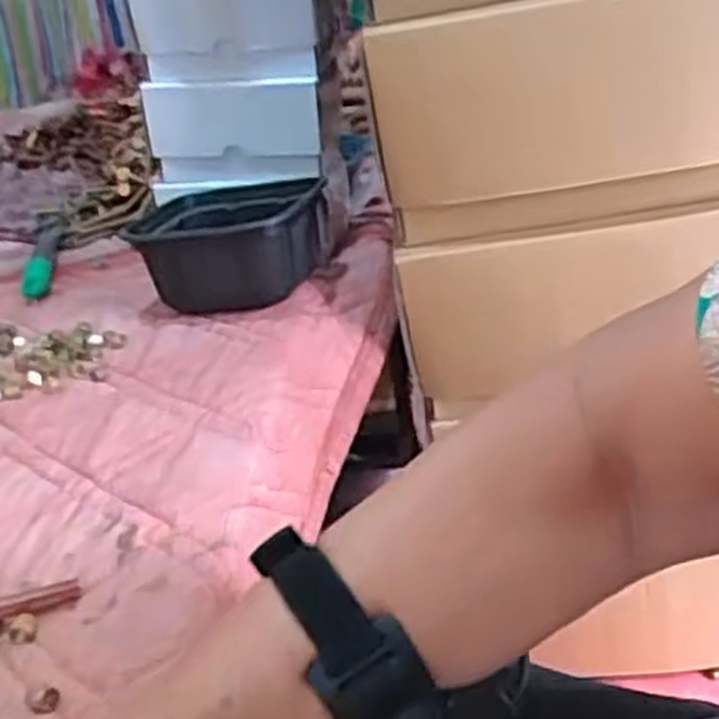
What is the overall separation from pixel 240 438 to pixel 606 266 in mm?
363

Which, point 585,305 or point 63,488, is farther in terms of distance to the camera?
point 585,305

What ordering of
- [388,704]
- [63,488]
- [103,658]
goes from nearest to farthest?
[388,704], [103,658], [63,488]

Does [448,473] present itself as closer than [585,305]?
Yes

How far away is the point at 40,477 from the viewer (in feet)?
2.141

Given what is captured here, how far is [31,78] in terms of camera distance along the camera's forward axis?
2140 millimetres

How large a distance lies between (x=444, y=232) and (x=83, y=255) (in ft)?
1.601

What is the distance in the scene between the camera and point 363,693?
0.314m

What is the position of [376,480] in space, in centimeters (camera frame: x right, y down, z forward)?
(2.4, 17.5, 134.3)

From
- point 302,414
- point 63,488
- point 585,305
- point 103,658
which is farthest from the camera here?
point 585,305

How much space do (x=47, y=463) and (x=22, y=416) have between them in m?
0.079

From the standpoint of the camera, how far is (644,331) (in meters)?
0.339

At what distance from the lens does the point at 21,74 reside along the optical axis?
82.93 inches

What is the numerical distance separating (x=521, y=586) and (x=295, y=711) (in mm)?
90

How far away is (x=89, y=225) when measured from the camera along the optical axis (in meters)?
1.183

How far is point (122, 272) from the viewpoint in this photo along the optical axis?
1.000 meters

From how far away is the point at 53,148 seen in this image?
1.595m

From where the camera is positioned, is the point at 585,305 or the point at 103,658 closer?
the point at 103,658

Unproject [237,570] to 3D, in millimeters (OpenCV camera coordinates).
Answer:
(-70, 121, 532)

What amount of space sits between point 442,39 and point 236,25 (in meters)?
0.220

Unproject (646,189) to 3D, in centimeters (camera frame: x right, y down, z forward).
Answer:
(24.1, -14.2, 79.3)

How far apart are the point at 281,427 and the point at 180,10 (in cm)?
42.7

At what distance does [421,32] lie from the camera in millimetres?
762
